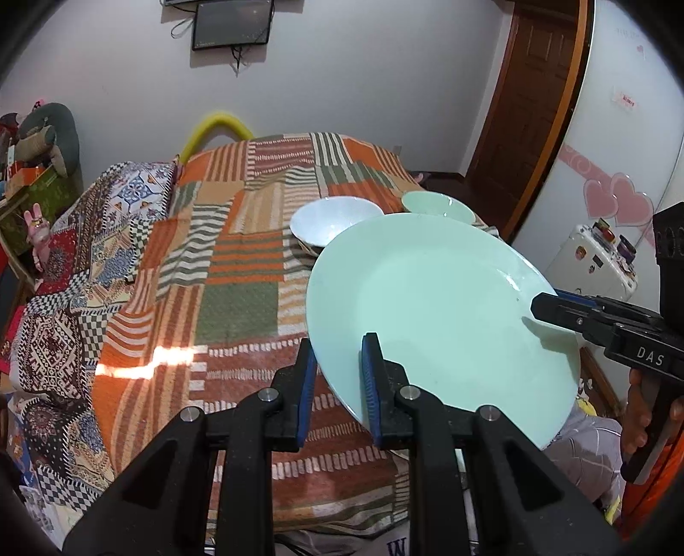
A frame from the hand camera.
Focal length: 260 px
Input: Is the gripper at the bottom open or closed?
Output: The gripper at the bottom is open.
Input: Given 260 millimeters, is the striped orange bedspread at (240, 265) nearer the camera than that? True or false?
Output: False.
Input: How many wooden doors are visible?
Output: One
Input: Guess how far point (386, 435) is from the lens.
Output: Approx. 63 millimeters.
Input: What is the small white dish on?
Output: The striped bedspread
